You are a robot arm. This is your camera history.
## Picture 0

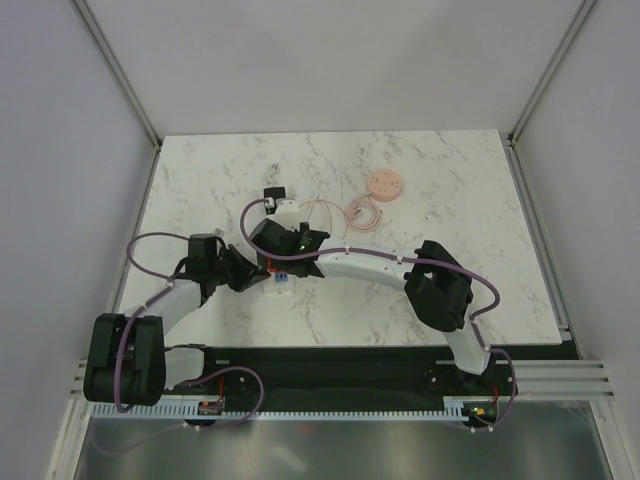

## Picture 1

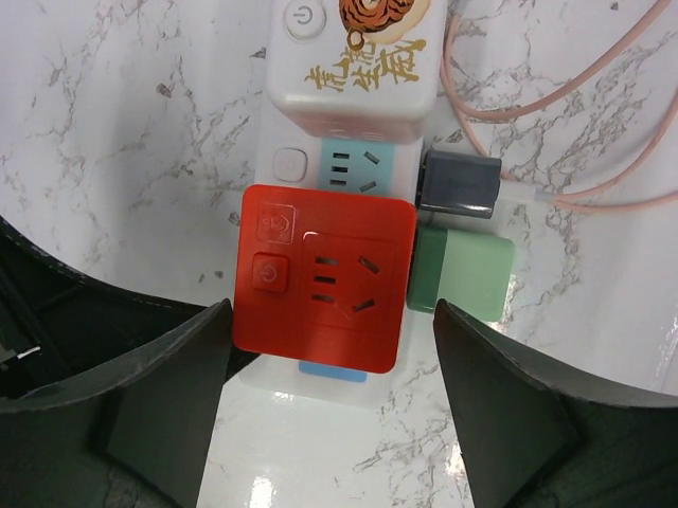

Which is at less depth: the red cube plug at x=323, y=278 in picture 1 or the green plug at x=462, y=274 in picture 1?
Between the red cube plug at x=323, y=278 in picture 1 and the green plug at x=462, y=274 in picture 1, the lens is nearest to the red cube plug.

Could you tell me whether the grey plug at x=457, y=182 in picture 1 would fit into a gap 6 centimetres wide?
Yes

